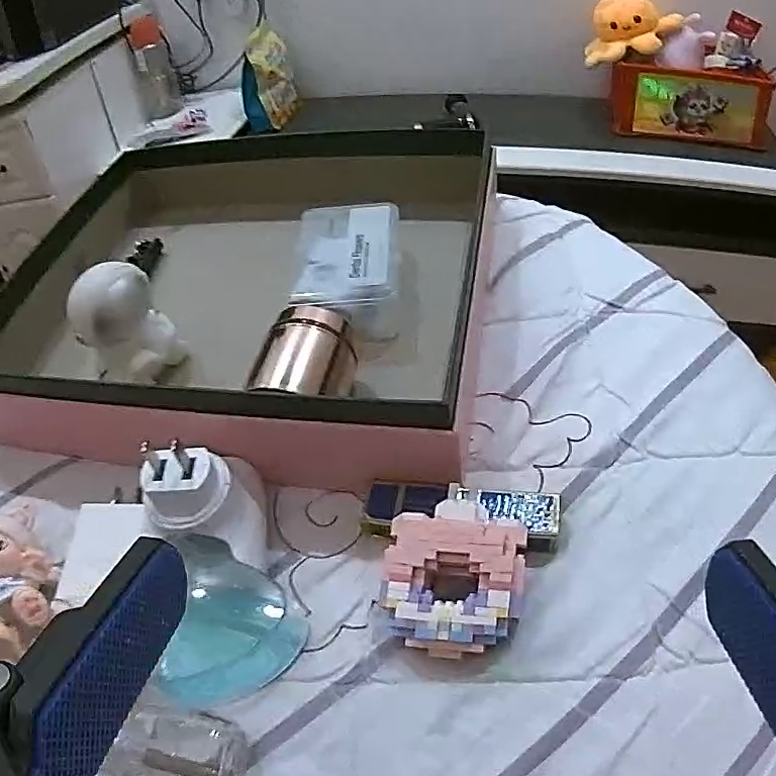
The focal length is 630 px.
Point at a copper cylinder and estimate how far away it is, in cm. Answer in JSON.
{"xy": [310, 358], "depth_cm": 27.0}
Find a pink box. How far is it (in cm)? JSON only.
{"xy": [226, 207], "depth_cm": 43.6}
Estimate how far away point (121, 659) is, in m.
0.08
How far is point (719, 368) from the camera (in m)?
0.30
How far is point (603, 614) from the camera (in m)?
0.22
